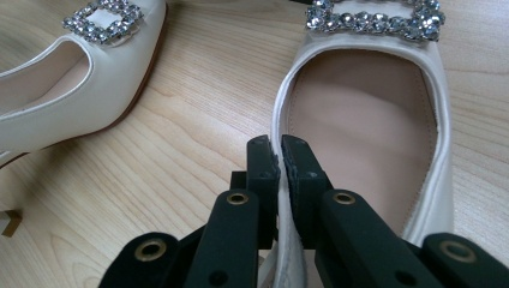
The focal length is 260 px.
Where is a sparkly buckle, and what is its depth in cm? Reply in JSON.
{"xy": [418, 28], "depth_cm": 10.5}
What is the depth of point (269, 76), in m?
0.169
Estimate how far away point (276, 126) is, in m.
0.114
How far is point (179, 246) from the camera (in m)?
0.059
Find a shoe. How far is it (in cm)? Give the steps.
Pixel: (96, 49)
Edge pixels: (64, 34), (99, 130)
Apparent span = √((99 − 64)² + (130 − 34)²) = 102 px
True span ≈ 6.8 cm
Depth = focal length × true span / apparent span = 260 × 6.8 / 102 = 17.3 cm
